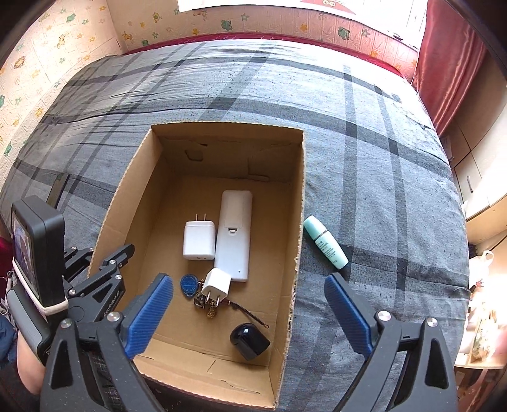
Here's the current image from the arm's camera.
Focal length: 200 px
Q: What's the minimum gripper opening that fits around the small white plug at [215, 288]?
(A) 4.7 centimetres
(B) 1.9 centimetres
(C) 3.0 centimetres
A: C
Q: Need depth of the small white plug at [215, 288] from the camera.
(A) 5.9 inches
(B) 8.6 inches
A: B
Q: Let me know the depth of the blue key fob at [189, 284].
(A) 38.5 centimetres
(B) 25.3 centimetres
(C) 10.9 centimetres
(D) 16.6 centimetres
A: B
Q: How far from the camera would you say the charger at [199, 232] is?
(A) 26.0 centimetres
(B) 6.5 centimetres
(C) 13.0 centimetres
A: A
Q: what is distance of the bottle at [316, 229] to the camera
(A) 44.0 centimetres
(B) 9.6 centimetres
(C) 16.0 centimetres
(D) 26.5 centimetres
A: D
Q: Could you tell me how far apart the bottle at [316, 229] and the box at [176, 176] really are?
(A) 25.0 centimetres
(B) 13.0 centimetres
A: A
